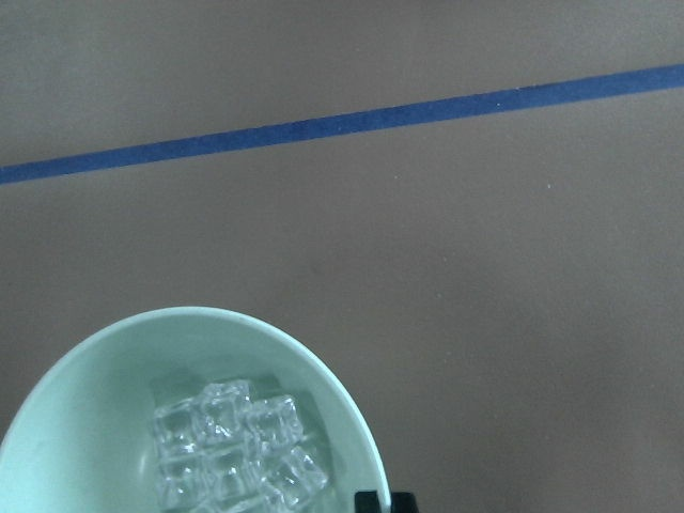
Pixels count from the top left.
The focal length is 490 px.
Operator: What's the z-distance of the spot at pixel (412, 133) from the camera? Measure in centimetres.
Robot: Depth: 22.3 cm.
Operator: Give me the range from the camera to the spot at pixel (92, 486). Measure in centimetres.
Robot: I'd estimate 19.9 cm.
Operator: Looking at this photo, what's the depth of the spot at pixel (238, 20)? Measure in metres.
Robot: Its depth is about 0.255 m.
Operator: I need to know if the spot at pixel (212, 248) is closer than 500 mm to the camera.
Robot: yes
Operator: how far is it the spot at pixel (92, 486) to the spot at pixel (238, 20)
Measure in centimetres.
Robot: I'd say 22.7 cm.
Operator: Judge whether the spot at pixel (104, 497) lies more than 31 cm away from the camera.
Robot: no
